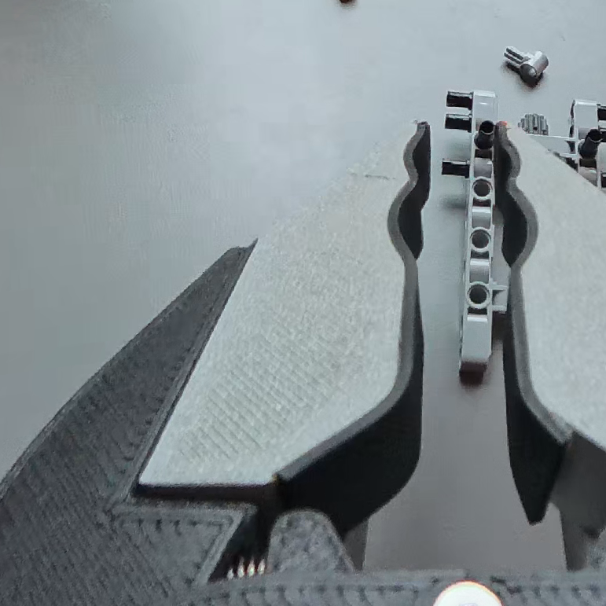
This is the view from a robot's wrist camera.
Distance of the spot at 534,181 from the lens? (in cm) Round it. about 10 cm
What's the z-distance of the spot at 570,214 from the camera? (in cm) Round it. about 9 cm
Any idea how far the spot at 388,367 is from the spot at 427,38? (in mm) about 175 mm
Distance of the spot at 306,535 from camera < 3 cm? no
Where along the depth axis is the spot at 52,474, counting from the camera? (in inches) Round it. about 3 in
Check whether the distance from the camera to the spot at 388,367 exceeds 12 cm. no
